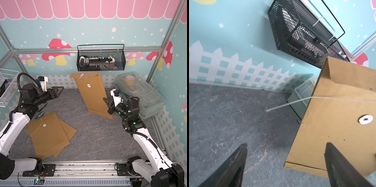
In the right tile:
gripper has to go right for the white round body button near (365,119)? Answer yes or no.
yes
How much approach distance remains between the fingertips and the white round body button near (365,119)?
around 9.0 cm
